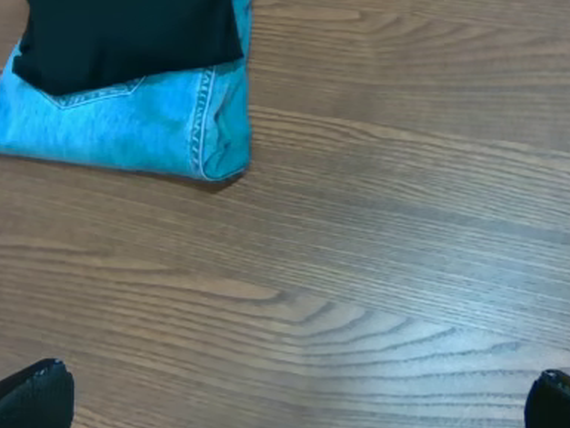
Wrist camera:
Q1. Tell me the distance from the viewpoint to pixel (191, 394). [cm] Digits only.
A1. 36.2

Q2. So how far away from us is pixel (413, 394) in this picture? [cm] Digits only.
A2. 34.1

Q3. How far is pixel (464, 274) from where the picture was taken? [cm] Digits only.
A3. 36.7

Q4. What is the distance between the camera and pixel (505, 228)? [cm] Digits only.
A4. 37.5

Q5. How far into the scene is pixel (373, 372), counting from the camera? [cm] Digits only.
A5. 35.0

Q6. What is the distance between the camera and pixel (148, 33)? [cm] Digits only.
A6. 39.7

